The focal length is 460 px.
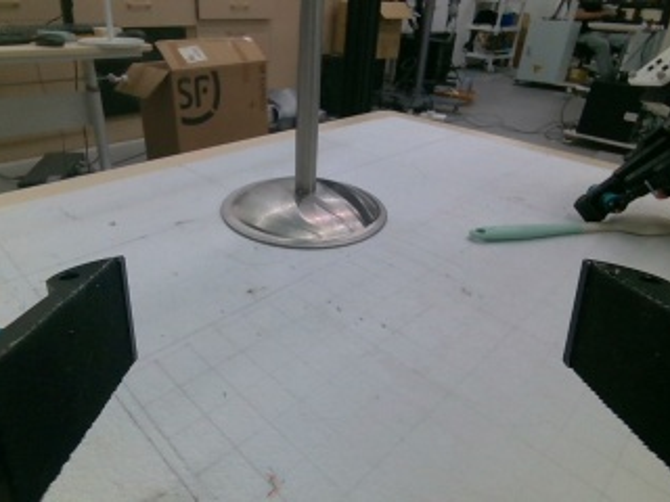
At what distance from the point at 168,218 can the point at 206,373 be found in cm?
19.6

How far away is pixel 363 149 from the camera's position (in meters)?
0.610

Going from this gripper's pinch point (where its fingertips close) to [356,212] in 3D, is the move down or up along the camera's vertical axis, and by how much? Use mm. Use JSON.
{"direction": "up", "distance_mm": 42}

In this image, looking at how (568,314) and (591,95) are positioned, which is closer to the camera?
(568,314)

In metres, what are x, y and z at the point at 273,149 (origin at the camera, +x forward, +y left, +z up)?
(0.585, 0.081, 0.131)

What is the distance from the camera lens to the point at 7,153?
211.3 cm

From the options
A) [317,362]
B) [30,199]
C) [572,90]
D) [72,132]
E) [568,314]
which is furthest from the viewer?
[572,90]

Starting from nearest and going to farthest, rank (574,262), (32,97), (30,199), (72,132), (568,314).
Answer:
(568,314)
(574,262)
(30,199)
(32,97)
(72,132)

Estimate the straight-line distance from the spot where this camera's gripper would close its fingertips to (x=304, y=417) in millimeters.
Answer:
126

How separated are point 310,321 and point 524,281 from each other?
0.168m

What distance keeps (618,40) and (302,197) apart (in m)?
3.868

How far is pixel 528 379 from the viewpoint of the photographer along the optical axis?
0.252m

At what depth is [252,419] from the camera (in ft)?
0.696

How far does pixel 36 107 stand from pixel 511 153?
173.6 centimetres

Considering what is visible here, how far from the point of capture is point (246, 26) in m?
2.782

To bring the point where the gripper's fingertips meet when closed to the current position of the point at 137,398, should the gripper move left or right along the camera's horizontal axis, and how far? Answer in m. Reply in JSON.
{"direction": "left", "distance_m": 0.099}

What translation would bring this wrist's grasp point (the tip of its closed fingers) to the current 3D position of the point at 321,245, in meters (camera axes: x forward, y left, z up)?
(0.247, 0.013, 0.012)

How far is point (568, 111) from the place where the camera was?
11.441ft

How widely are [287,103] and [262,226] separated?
2.357m

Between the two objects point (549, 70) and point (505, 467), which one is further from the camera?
point (549, 70)

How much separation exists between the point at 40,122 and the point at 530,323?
192.8 centimetres

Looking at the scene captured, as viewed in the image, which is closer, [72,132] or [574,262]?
[574,262]

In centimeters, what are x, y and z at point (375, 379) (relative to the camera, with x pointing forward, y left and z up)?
(24.2, -2.1, -6.8)

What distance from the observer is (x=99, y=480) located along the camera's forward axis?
0.583 feet

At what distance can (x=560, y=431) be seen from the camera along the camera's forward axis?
22.3 cm

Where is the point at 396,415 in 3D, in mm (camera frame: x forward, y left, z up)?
(222, -29, -80)

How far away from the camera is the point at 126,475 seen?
0.180 meters
